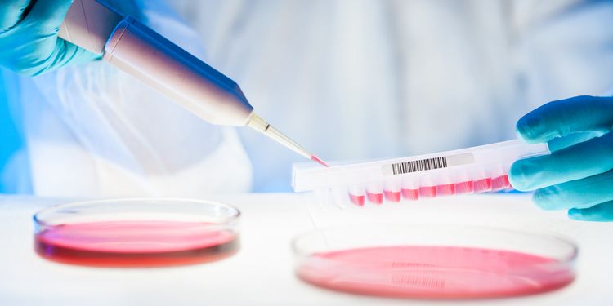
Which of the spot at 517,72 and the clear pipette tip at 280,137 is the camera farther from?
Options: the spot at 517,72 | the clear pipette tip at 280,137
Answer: the spot at 517,72
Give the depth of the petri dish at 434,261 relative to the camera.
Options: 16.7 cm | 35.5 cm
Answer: 35.5 cm
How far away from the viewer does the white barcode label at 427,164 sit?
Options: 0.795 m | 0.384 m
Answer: 0.384 m
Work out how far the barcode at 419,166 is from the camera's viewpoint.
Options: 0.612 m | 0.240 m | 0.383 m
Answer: 0.383 m
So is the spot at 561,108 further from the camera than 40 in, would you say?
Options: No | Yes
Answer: No
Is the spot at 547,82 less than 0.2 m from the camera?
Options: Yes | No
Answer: No
